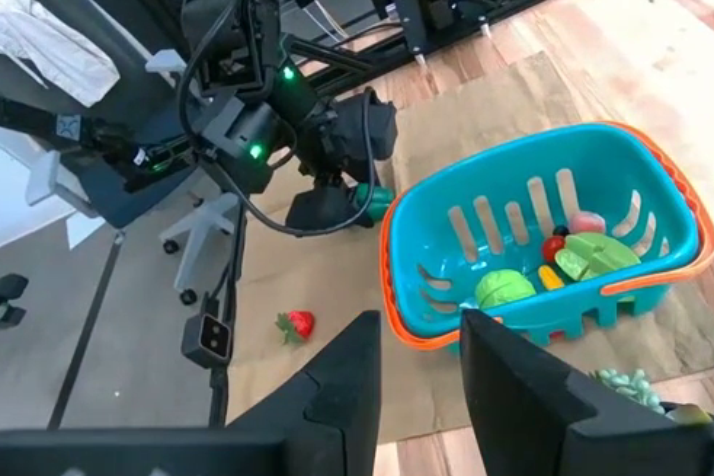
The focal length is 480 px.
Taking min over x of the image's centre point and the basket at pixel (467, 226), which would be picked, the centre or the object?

The centre.

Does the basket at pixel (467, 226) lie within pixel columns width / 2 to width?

Yes.

